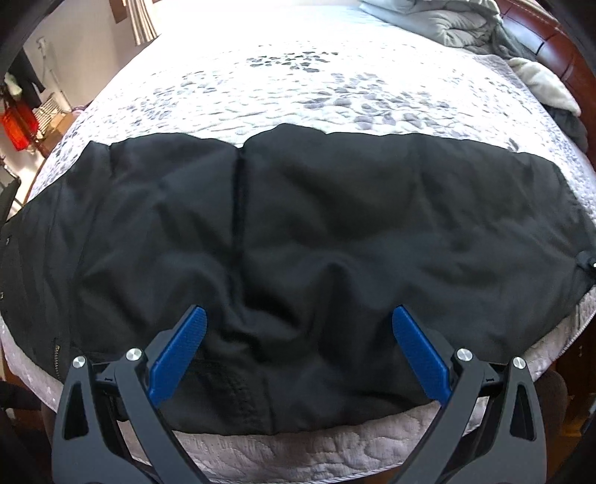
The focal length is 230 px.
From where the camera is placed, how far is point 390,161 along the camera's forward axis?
0.488ft

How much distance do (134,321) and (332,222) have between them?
13.6cm

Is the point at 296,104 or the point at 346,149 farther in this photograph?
the point at 296,104

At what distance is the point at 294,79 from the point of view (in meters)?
0.279

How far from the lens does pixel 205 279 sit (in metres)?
0.122

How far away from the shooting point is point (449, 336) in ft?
0.352

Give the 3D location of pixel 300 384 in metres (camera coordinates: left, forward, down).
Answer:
(0.000, 0.108, 0.076)

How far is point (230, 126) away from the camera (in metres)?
0.228

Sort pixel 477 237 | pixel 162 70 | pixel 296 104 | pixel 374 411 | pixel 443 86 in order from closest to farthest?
pixel 374 411 < pixel 477 237 < pixel 296 104 < pixel 443 86 < pixel 162 70

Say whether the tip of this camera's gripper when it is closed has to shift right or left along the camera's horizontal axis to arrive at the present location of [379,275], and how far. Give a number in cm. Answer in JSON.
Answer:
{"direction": "right", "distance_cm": 4.7}

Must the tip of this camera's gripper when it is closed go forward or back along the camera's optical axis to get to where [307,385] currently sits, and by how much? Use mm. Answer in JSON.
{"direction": "back", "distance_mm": 22}

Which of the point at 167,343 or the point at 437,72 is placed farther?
the point at 437,72

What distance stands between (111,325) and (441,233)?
0.745ft

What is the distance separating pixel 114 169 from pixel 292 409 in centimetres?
23.0

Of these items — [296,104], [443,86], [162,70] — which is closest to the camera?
[296,104]

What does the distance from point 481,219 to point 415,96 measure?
23.0 centimetres

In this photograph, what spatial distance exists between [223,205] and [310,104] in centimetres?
18.6

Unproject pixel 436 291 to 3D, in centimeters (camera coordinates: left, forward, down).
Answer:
(-8.4, 12.2, 2.9)

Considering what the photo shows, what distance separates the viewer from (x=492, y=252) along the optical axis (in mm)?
128

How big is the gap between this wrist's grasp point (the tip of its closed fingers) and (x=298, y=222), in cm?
4.8

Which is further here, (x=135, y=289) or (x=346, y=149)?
(x=346, y=149)

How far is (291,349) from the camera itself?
11.4 cm

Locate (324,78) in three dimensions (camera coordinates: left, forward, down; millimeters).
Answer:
(-37, 276, -249)

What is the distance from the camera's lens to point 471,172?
0.150m

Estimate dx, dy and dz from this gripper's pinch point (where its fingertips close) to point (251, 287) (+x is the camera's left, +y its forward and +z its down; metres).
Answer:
(0.026, -0.009, -0.012)

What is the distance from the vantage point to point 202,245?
131 mm

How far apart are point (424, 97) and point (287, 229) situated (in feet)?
1.022
